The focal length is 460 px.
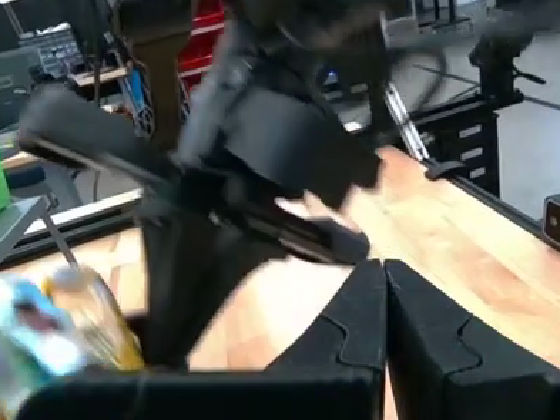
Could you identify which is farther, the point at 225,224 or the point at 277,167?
the point at 225,224

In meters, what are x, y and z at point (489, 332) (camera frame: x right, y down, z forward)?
(0.032, 0.019, 0.066)

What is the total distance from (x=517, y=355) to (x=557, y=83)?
3.996 metres

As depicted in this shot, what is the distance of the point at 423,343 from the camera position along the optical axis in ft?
0.217

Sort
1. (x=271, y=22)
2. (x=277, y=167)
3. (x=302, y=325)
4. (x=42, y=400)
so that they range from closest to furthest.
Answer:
1. (x=42, y=400)
2. (x=277, y=167)
3. (x=271, y=22)
4. (x=302, y=325)

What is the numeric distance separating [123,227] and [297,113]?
0.648 m

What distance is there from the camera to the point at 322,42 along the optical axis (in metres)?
0.205

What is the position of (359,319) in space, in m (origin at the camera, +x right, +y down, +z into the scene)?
(0.013, 0.018, 0.073)

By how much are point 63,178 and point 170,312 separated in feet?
7.230

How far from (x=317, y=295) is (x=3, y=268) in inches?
21.33

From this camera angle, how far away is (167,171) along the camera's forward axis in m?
0.215

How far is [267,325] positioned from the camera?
18.21 inches

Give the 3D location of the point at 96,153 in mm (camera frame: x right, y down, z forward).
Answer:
(-71, -22, 190)

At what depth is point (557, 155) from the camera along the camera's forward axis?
232.4cm

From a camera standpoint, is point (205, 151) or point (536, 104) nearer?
point (205, 151)

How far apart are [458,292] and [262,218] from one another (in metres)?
0.267

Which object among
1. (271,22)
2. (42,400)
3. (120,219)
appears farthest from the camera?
(120,219)

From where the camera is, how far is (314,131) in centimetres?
18.7

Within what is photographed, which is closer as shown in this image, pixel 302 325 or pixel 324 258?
pixel 324 258

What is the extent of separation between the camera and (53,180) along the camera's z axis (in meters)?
2.204

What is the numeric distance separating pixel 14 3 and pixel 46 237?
396.0 centimetres

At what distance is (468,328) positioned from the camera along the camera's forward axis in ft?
0.223

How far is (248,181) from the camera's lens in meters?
0.226
